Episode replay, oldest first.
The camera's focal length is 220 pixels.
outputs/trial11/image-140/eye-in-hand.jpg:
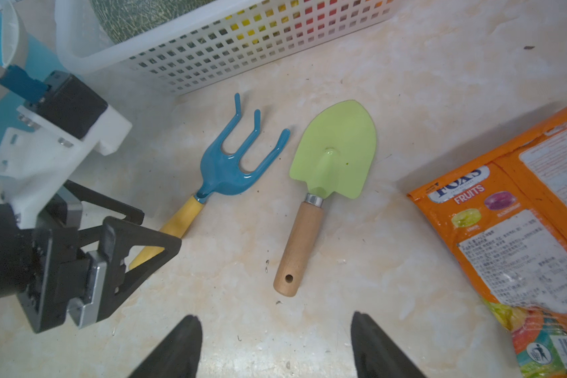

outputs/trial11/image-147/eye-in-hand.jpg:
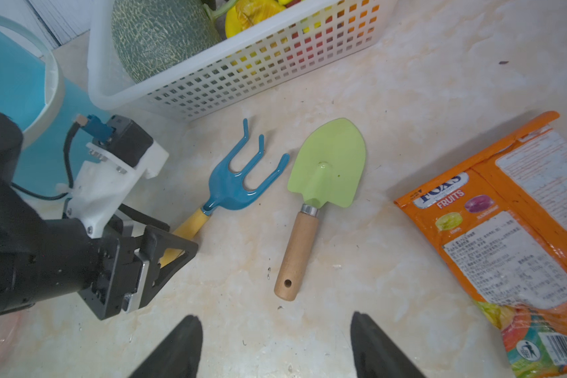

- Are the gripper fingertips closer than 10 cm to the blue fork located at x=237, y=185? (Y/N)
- N
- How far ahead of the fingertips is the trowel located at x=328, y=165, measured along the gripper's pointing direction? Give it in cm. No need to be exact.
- about 16 cm
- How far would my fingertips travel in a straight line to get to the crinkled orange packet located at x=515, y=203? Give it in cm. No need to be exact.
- about 19 cm
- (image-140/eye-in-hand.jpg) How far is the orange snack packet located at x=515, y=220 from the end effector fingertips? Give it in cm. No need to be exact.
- about 18 cm
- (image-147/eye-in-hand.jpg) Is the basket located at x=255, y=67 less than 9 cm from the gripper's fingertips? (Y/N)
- N
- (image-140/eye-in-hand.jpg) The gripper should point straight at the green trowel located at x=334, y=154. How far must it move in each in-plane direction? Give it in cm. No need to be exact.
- 5 cm to the right and 2 cm up
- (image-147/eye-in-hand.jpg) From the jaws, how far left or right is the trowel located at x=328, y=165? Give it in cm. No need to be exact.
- 5 cm to the right
